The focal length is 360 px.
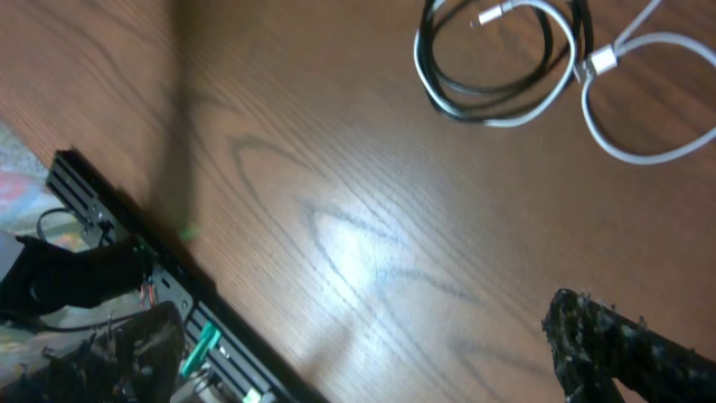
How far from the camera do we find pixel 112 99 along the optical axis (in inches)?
18.20

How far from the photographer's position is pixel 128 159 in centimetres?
46.5

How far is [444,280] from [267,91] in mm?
253

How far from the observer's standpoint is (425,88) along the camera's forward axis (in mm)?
309

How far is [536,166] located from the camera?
0.284m

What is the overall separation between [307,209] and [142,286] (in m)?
0.232

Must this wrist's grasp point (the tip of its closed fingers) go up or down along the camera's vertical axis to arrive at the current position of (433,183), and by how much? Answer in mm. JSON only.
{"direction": "up", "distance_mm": 49}

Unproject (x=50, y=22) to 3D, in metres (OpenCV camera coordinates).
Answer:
(-0.414, -0.241, 0.490)

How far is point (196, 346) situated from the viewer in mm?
417

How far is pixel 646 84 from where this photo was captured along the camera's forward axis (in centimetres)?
25.1

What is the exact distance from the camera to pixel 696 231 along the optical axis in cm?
25.1

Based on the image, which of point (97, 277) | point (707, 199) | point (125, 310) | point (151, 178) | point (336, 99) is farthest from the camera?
point (151, 178)

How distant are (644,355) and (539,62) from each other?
10.25 inches

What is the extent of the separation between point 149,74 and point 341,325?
36.8 centimetres

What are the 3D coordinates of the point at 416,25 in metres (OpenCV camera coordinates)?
(0.052, -0.148, 0.306)

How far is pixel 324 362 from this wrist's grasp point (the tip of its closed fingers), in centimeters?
32.4

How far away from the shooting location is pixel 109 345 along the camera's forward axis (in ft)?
0.227

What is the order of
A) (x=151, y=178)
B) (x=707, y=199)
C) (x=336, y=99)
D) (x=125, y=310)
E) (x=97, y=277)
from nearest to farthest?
1. (x=707, y=199)
2. (x=336, y=99)
3. (x=97, y=277)
4. (x=125, y=310)
5. (x=151, y=178)

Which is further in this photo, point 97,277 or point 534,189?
point 97,277

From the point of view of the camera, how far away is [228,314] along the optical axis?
0.426m

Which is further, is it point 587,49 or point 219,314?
point 219,314

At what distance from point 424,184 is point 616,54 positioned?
0.546 feet

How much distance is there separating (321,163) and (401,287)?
5.53 inches

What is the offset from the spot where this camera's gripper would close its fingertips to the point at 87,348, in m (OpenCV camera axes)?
(-0.050, -0.007, -0.028)

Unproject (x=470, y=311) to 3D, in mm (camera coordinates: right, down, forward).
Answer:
(102, 99, 319)

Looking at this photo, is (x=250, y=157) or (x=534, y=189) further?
(x=250, y=157)

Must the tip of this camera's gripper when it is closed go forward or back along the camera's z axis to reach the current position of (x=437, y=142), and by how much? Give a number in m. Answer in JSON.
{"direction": "forward", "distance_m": 0.217}
